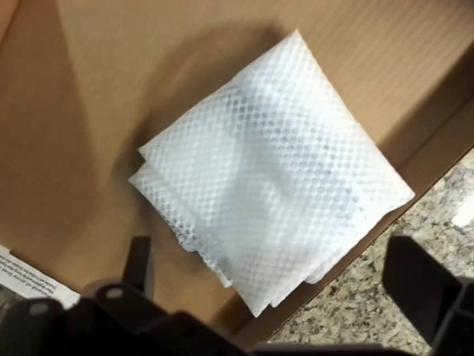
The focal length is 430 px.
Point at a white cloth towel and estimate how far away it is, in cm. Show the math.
Pixel: (268, 180)
Edges: (184, 247), (354, 119)
Size in pixels = √((354 - 184)² + (247 - 119)²) = 213 px
Physical size ≈ 16.4 cm
Depth = focal length × physical size / size in pixels = 430 × 16.4 / 213 = 33.1 cm
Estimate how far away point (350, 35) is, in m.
0.309
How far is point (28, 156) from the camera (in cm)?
36.6
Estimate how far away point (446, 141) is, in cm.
32.3
